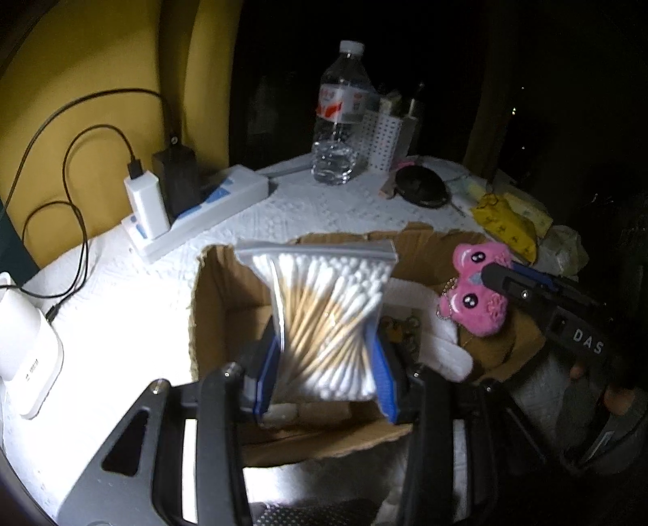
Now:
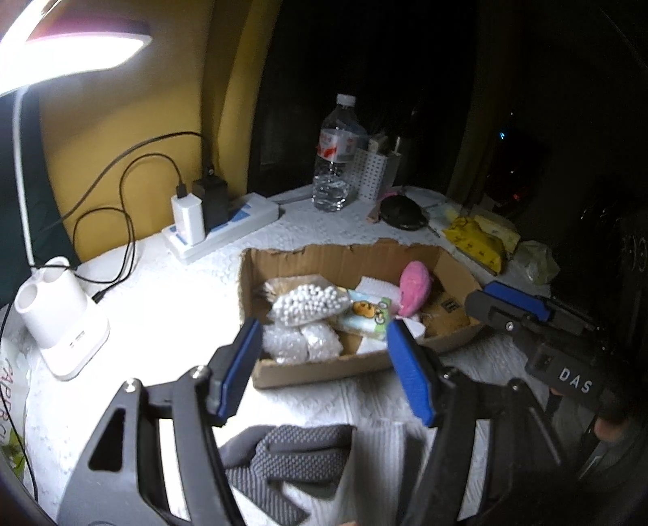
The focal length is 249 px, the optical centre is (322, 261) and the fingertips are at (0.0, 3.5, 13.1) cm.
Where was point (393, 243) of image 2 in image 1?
[426, 229]
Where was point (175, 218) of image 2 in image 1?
[132, 205]
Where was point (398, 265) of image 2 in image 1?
[431, 260]
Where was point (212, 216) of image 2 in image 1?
[178, 198]
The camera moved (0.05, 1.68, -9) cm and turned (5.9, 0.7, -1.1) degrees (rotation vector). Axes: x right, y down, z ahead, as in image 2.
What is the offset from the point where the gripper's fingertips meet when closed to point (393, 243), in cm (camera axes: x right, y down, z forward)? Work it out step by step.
Match in image 1: (426, 229)
Lens distortion: too large to triangulate
Depth by eye ≈ 29.0 cm
Right of the camera ≈ 8.5 cm
Down from the camera ≈ -2.2 cm
From the fingertips = (right, down, depth) - fingertips = (8.5, -2.2, 29.0) - (0.0, 3.5, 13.1) = (8.5, -5.7, 15.9) cm
Would the fingertips close on that exact spot? no
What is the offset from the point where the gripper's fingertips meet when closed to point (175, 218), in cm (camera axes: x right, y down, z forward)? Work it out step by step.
Match in image 1: (132, 205)
Lens distortion: too large to triangulate
Depth by eye ≈ 28.5 cm
Right of the camera ≈ -19.4 cm
Down from the camera ≈ -5.7 cm
From the fingertips = (right, down, depth) - fingertips = (-19.4, -5.7, 28.5) - (0.0, 3.5, 13.1) = (-19.4, -9.2, 15.4) cm
Would the fingertips close on that exact spot? no
